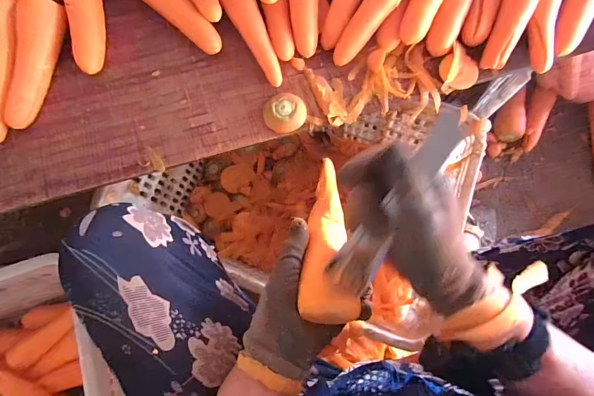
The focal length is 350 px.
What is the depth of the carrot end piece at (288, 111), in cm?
45.2
